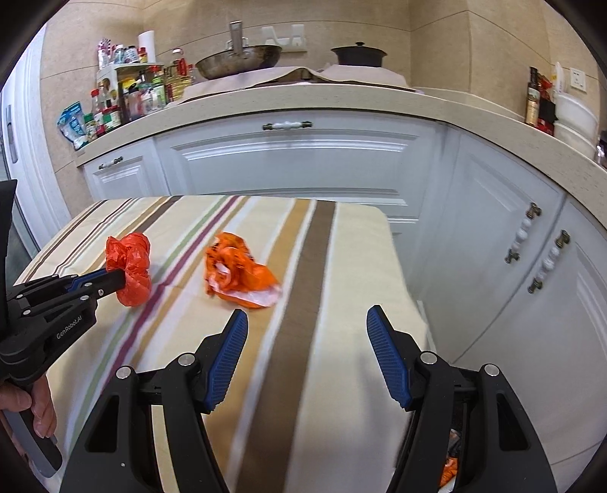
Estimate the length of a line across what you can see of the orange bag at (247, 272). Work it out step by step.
Real size ≈ 6.7 cm
Endpoints: (205, 259), (278, 283)
Size in pixels = √((278 - 205)² + (283 - 259)²) = 77 px
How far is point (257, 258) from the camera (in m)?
0.247
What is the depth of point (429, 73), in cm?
61.7
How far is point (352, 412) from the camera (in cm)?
12.5
